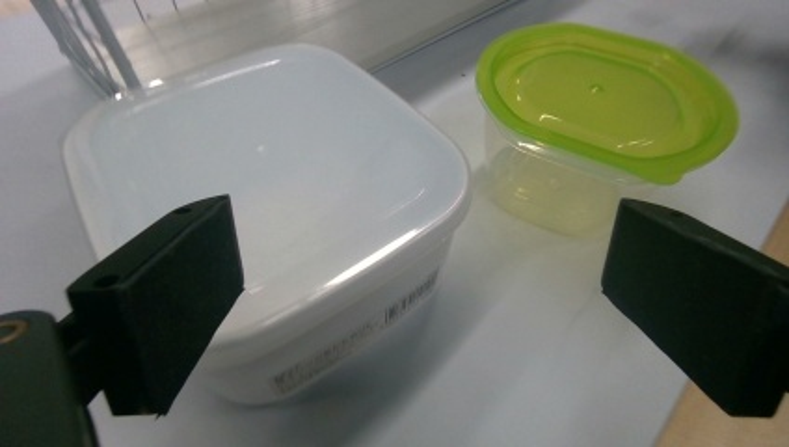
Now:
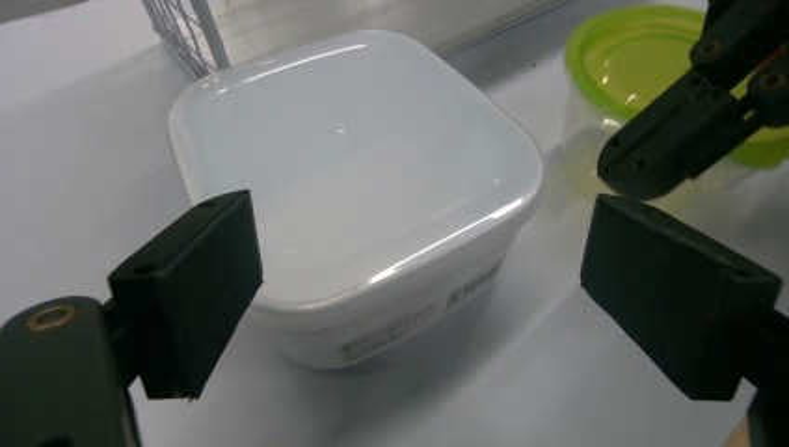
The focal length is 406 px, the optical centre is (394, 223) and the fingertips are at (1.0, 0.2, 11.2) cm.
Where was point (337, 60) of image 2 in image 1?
[256, 76]
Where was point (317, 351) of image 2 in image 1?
[248, 385]
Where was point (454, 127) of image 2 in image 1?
[380, 139]
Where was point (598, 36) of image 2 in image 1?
[508, 55]
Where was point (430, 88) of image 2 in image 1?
[353, 101]
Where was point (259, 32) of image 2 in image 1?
[181, 51]
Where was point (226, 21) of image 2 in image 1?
[143, 41]
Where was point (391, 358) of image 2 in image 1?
[328, 385]
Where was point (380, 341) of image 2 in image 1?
[316, 368]
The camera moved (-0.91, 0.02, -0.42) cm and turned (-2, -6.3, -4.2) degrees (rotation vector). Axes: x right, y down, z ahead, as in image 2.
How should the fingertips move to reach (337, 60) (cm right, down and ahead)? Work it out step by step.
Same point in image 1: (256, 76)
Lens distortion: small
Corrected for the turn = (256, 76) rotated by (2, 6.3, 4.2) degrees = (314, 56)
Shift in x = 314 - 337 = -23 px
Pixels from centre = 314 - 394 = -80 px
Depth = (focal length * move right - pixels from centre * move ahead) / shift = (406 * (-0.91) - (-80) * (-0.42)) / (-23) = (-369.46 - 33.6) / (-23) = -403.06 / (-23) = 17.5 cm
Right of the camera = (x - centre x) * depth / focal length = (337 - 394) * 17.5 / 406 = -2.5 cm
Down from the camera = (y - centre y) * depth / focal length = (60 - 223) * 17.5 / 406 = -7.0 cm
From the fingertips = (right, down, depth) - fingertips = (-2.5, -7.0, 17.5) - (1.0, 0.2, 11.2) = (-3.5, -7.2, 6.3) cm
Would closing now pinch that exact spot? no
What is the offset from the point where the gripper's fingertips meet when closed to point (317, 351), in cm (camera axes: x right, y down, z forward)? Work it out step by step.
Same point in image 1: (248, 385)
Lens distortion: small
Corrected for the turn = (248, 385) rotated by (2, 6.3, 4.2) degrees = (288, 355)
Shift in x = 288 - 317 = -29 px
Pixels from centre = 288 - 394 = -106 px
Depth = (focal length * move right - pixels from centre * move ahead) / shift = (406 * (-0.91) - (-106) * (-0.42)) / (-29) = (-369.46 - 44.52) / (-29) = -413.98 / (-29) = 14.3 cm
Right of the camera = (x - centre x) * depth / focal length = (317 - 394) * 14.3 / 406 = -2.7 cm
Down from the camera = (y - centre y) * depth / focal length = (351 - 223) * 14.3 / 406 = 4.5 cm
From the fingertips = (right, down, depth) - fingertips = (-2.7, 4.5, 14.3) - (1.0, 0.2, 11.2) = (-3.7, 4.3, 3.1) cm
Would closing now pinch that exact spot? no
